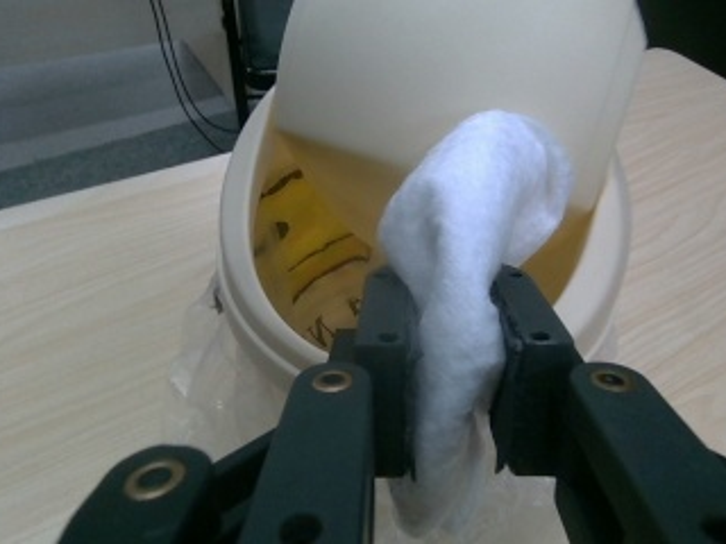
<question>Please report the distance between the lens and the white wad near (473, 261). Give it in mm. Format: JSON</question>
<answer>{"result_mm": 84}</answer>
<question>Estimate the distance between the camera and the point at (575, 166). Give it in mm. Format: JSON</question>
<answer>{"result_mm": 100}</answer>
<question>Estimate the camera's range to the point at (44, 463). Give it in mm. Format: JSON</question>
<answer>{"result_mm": 239}</answer>
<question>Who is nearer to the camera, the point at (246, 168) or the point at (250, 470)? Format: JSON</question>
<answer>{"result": "point at (250, 470)"}</answer>
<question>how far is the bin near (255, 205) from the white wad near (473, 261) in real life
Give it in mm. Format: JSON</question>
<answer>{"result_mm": 84}</answer>
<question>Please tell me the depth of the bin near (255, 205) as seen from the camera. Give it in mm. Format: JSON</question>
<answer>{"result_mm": 149}</answer>
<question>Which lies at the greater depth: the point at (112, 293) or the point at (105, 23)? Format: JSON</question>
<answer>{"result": "point at (105, 23)"}</answer>
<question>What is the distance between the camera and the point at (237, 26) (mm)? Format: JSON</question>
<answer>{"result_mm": 1022}</answer>
